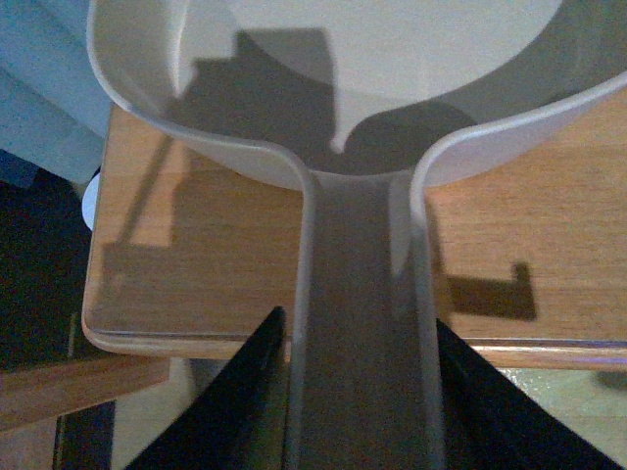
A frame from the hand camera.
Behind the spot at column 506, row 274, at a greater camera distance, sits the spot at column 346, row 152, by two centimetres.
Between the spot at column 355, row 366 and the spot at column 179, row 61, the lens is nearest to the spot at column 355, row 366.
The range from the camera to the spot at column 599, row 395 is fifty-seven centimetres.
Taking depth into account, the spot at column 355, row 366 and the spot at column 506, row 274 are nine centimetres apart.
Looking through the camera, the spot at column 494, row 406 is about seven centimetres away.
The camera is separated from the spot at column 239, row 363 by eight centimetres.
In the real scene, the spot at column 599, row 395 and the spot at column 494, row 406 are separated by sixty-six centimetres, point to point.
